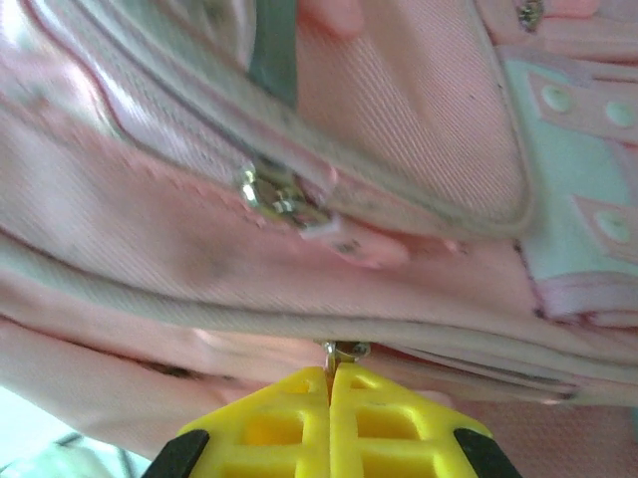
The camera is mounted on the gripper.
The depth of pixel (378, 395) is 7 centimetres.
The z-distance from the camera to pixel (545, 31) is 19 centimetres.
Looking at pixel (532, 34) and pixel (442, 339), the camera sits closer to pixel (442, 339).
